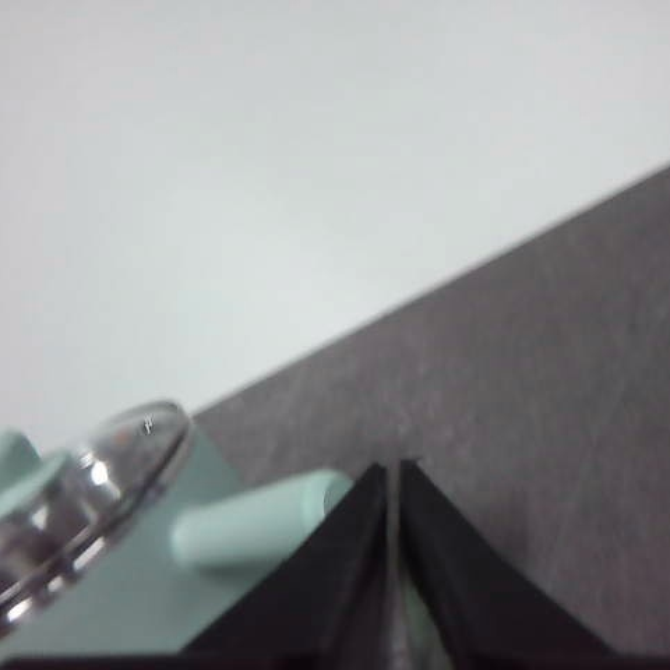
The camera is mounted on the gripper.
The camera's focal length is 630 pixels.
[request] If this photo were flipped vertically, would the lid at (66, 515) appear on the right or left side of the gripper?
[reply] Left
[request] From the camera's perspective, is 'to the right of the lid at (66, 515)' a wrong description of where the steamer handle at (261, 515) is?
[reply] No
